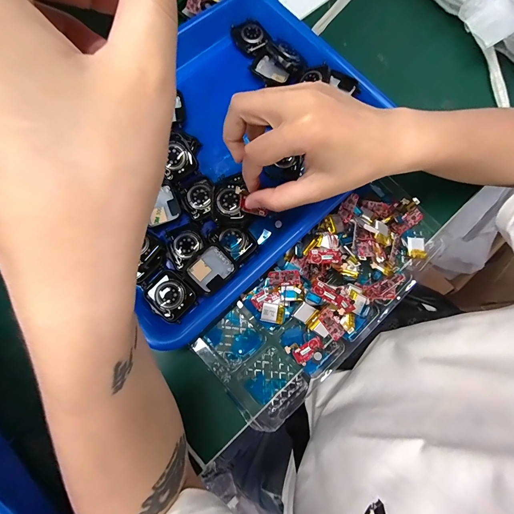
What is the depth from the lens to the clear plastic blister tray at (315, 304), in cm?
28.8
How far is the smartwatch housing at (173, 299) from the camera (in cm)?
26.9
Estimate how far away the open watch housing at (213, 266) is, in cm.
27.5
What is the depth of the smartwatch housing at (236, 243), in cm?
28.2
